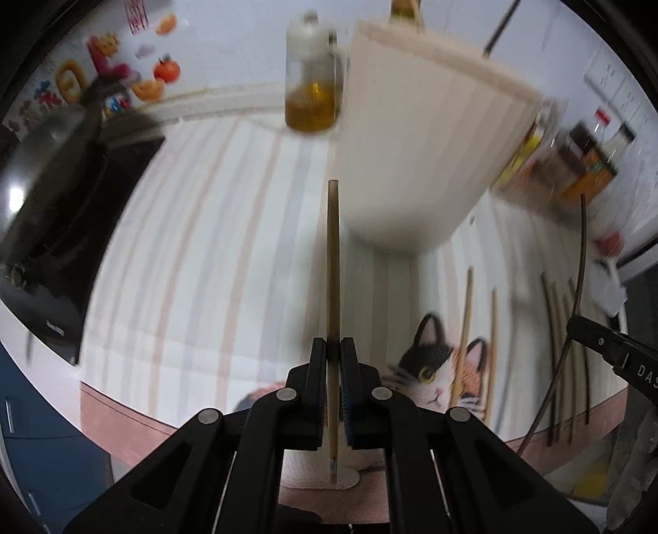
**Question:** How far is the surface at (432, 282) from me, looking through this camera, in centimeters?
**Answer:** 25.9 cm

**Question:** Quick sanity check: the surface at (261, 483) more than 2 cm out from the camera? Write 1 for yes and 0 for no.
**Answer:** 1

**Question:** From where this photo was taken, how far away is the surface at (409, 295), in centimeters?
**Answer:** 25.3 cm

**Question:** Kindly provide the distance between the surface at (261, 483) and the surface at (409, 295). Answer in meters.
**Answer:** 0.234 m

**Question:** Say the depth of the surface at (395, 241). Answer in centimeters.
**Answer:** 25.1 cm

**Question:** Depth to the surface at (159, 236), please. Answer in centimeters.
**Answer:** 26.2 cm

